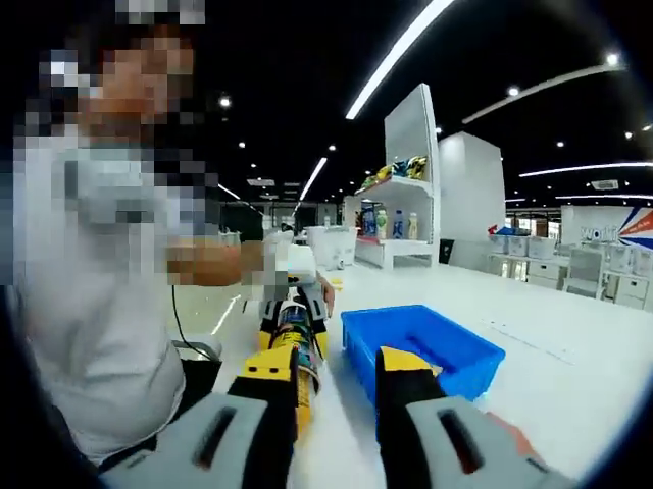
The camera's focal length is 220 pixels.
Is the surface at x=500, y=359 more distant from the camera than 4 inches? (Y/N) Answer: Y
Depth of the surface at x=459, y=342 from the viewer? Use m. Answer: 0.268 metres
